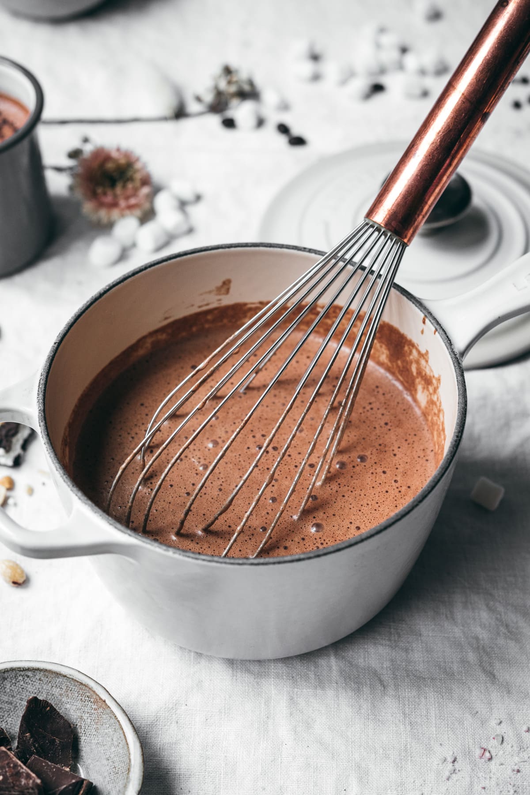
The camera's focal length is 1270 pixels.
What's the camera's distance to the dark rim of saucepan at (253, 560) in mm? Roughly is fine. 454 mm
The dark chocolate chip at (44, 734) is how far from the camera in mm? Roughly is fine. 504 mm
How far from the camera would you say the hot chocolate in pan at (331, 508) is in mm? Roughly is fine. 540 mm
